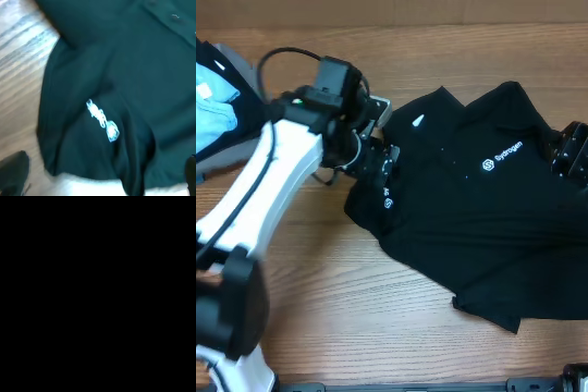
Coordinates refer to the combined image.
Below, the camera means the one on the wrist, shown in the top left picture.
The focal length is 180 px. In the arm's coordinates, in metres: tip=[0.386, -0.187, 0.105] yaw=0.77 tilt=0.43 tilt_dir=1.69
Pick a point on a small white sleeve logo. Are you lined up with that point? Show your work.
Small white sleeve logo: pixel (103, 121)
Spot straight below the gripper: (82, 118)
Offset right in the picture ~ 0.023 m
Offset up in the picture ~ -0.004 m
Picture right, in the arm's axes = (cos(yaw), sin(yaw)) = (cos(0.77), sin(0.77)) = (0.718, 0.696)
Picture up, in the arm's axes = (-sin(yaw), cos(yaw)) = (-0.696, 0.718)
Move = offset right * picture right + offset up * picture up = 0.023 * (0.718, 0.696) + (-0.004) * (-0.696, 0.718) = (0.019, 0.013) m
New position = tip + move = (0.386, -0.187) + (0.019, 0.013) = (0.405, -0.174) m
Length of the move = sqrt(0.019**2 + 0.013**2) = 0.023 m
Lined up (within 0.02 m)? 0.023 >= 0.02, so no
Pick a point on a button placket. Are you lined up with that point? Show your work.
Button placket: pixel (186, 27)
Spot straight below the gripper: (82, 118)
Offset right in the picture ~ 0.135 m
Offset up in the picture ~ 0.109 m
Picture right, in the arm's axes = (cos(yaw), sin(yaw)) = (cos(0.77), sin(0.77)) = (0.718, 0.696)
Picture up, in the arm's axes = (-sin(yaw), cos(yaw)) = (-0.696, 0.718)
Move = offset right * picture right + offset up * picture up = 0.135 * (0.718, 0.696) + 0.109 * (-0.696, 0.718) = (0.021, 0.172) m
New position = tip + move = (0.386, -0.187) + (0.021, 0.172) = (0.407, -0.015) m
Length of the move = sqrt(0.021**2 + 0.172**2) = 0.173 m
Lined up (within 0.02 m)? 0.173 >= 0.02, so no
